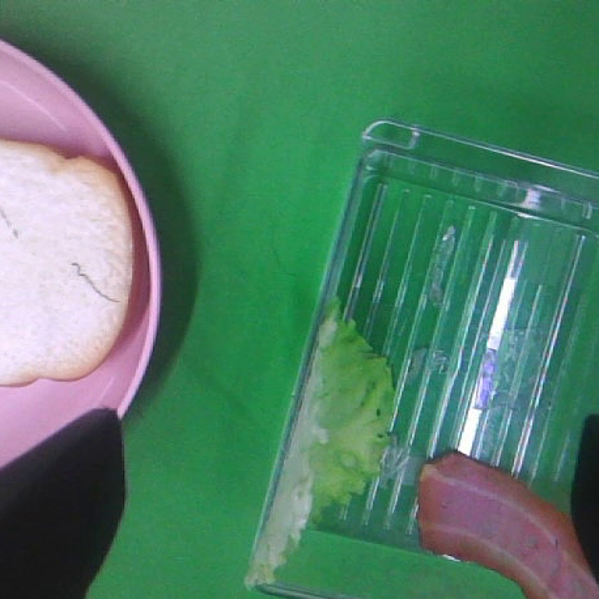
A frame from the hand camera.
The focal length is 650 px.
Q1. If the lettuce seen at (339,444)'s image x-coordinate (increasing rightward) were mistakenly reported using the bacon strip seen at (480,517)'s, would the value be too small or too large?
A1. too large

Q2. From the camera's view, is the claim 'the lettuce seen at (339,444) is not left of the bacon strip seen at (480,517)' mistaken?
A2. yes

